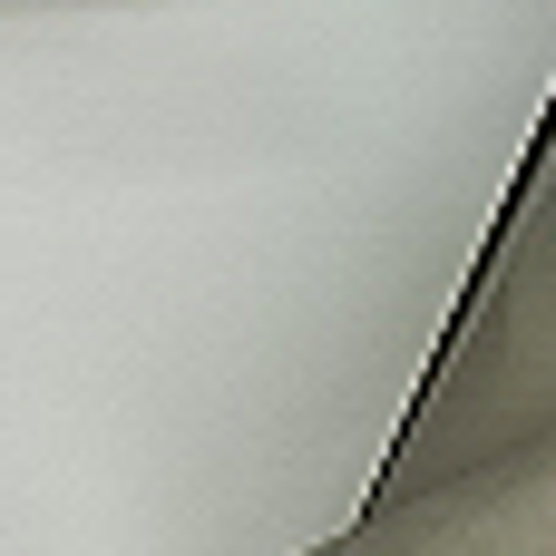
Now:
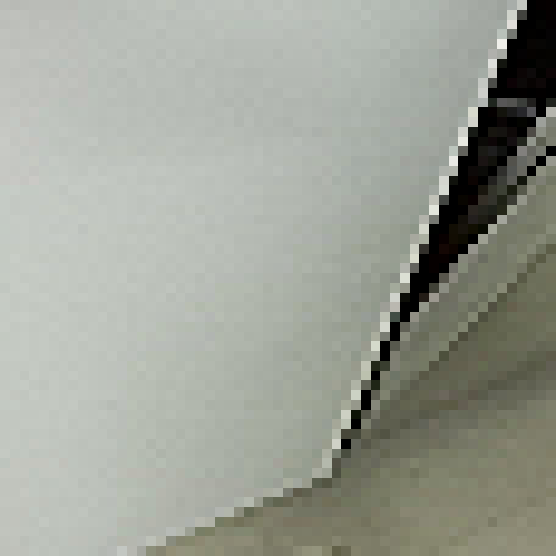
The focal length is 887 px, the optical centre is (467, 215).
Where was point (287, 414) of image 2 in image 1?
[309, 463]
